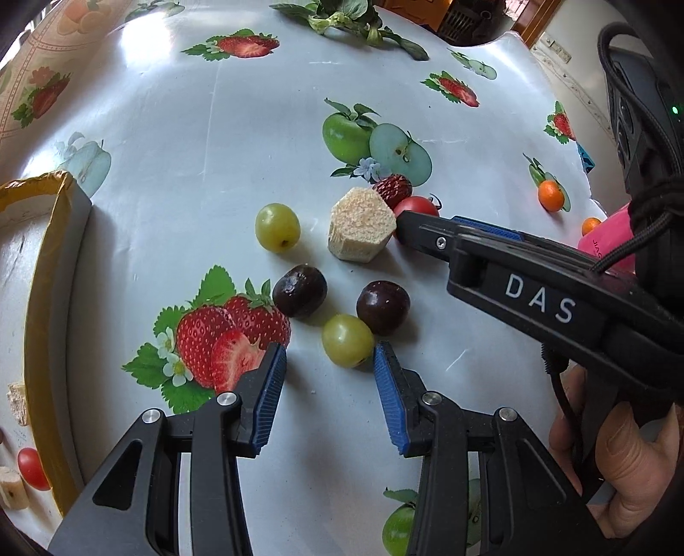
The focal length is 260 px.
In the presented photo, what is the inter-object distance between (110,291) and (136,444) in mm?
105

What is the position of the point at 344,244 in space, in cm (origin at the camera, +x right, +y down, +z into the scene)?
(0.8, -1.8, 12.9)

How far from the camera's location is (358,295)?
5.75 inches

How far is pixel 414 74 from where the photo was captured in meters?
0.227

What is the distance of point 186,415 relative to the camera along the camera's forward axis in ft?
0.230

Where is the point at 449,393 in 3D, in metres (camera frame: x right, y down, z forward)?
(0.071, 0.066, 0.132)

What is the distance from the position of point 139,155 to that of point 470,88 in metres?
0.394

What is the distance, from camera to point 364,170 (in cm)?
17.3

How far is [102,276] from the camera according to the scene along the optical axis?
4.58 inches

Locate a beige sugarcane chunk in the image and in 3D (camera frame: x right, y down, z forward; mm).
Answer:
(361, 230), at (15, -24, 125)

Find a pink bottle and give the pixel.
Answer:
(602, 242)

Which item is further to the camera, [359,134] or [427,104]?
[427,104]

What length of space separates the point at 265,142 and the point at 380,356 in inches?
5.98

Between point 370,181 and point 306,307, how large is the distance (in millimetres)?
101

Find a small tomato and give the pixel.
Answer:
[29,467]

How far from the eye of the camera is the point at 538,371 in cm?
14.4

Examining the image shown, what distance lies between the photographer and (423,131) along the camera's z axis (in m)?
0.199

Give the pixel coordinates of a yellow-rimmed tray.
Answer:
(43, 274)

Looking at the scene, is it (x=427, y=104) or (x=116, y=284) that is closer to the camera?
(x=116, y=284)

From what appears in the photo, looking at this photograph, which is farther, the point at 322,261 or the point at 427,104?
the point at 427,104

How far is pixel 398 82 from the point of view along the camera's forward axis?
0.699 ft
